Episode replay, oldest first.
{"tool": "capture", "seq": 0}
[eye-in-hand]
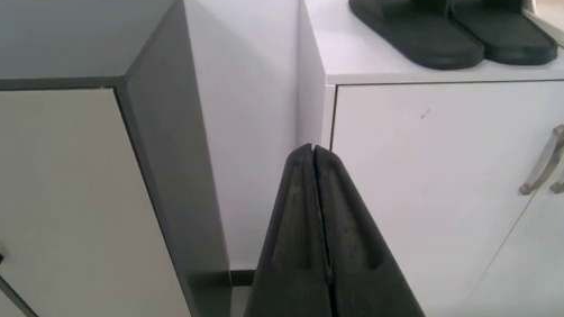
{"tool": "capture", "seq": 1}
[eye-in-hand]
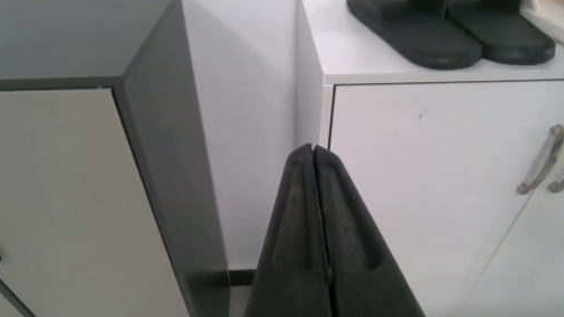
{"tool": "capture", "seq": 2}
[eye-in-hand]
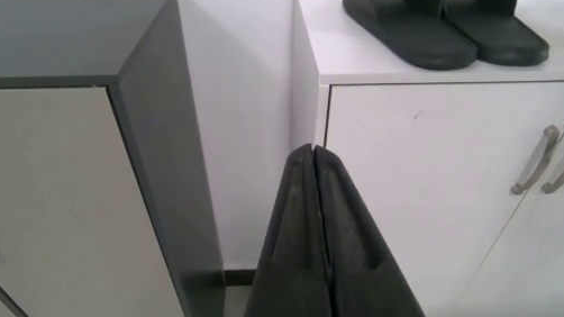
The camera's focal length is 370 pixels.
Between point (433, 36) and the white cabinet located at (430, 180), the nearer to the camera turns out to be point (433, 36).
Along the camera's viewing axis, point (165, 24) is 50.5cm out.
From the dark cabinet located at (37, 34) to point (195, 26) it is 24.8cm.
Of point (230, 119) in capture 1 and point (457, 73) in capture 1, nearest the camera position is point (457, 73) in capture 1.
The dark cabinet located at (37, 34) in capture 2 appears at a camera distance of 40.8cm.
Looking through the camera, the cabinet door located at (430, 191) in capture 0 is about 44.9cm away.
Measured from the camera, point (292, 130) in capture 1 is 73.1cm away.
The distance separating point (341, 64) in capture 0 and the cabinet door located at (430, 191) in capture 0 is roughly 20.2cm.
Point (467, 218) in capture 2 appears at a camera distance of 48.8cm.
